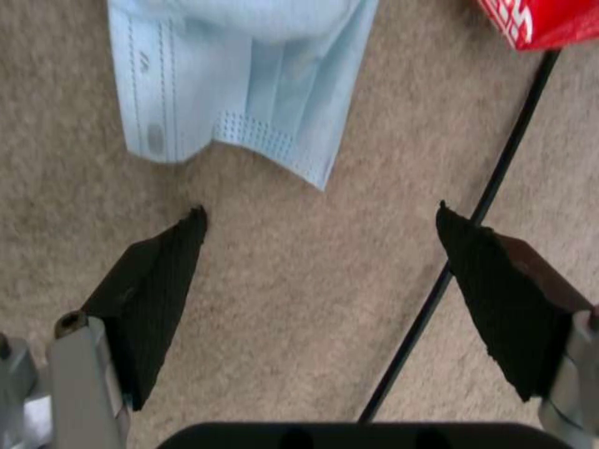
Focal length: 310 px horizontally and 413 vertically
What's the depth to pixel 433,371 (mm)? 220 millimetres.
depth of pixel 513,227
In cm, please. 22 centimetres.
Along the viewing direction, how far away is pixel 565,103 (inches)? 8 inches.
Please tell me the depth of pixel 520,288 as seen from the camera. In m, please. 0.09 metres.
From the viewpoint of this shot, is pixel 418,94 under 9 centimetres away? No.
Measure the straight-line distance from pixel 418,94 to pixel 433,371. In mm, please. 149 millimetres.
